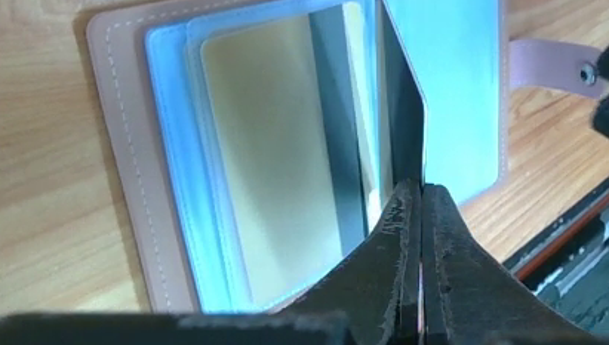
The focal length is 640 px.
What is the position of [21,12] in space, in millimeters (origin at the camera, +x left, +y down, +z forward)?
(62, -36, 155)

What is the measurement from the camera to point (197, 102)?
178 millimetres

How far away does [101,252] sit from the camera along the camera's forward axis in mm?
184

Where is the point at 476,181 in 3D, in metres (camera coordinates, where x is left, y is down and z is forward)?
(-0.072, 0.004, 0.261)

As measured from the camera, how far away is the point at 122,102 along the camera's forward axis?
6.81 inches

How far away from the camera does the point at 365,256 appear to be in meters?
0.100

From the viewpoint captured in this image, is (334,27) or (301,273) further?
(301,273)

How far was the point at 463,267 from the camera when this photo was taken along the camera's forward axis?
0.093m

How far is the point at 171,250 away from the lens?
19.4 cm

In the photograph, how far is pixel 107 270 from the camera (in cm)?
18.7

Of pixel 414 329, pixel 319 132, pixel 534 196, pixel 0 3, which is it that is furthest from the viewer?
pixel 534 196

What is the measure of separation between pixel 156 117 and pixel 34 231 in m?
0.039

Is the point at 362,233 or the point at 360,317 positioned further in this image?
the point at 362,233

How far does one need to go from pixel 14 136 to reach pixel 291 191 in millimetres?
76

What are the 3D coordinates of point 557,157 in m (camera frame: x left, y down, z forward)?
(-0.128, -0.007, 0.309)

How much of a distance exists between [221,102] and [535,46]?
0.470 feet

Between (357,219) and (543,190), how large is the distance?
13.1 centimetres

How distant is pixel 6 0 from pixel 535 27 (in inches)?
8.01

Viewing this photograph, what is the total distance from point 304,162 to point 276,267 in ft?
0.114

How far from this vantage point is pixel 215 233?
194mm

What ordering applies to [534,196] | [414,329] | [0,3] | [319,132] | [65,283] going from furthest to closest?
[534,196], [319,132], [65,283], [0,3], [414,329]

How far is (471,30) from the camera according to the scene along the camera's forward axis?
231 mm

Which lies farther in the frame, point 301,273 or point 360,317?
point 301,273
